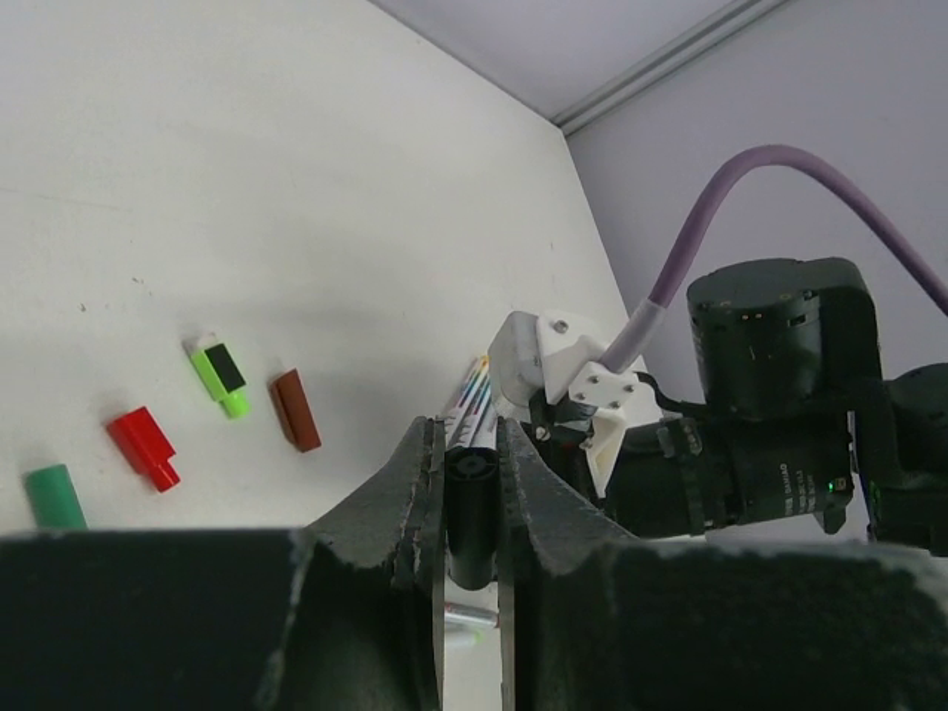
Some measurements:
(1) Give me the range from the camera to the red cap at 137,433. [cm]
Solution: about 22 centimeters
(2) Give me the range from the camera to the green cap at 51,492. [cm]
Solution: about 20 centimeters
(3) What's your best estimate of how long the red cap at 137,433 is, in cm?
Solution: about 3 centimeters
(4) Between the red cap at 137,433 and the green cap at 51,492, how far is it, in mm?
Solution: about 34 millimeters
